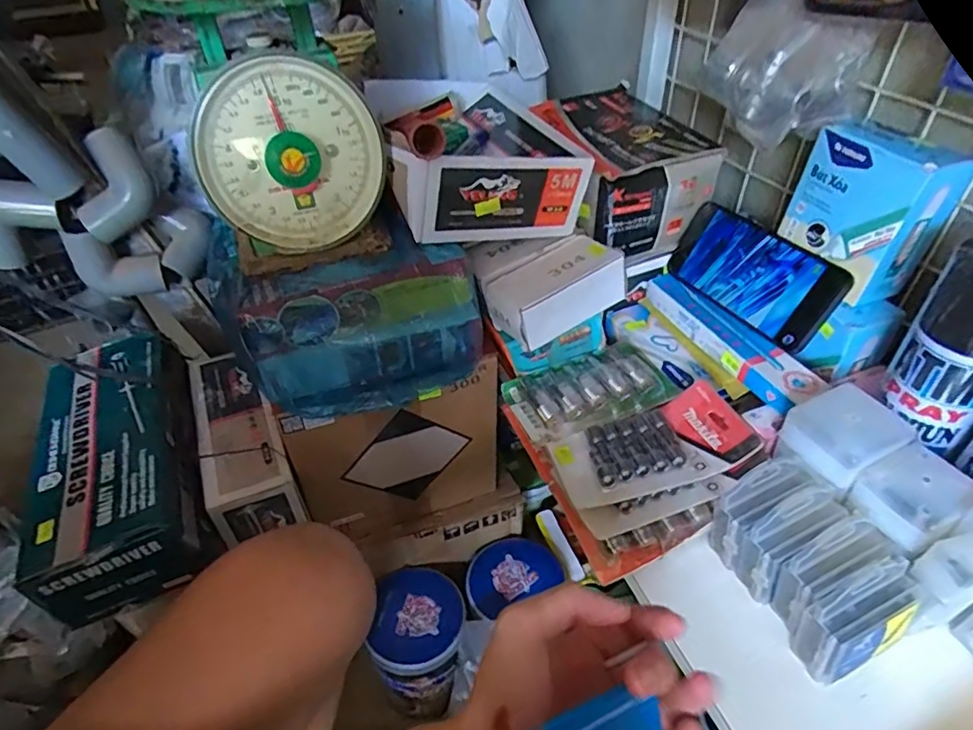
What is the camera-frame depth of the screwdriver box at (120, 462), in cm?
55.1
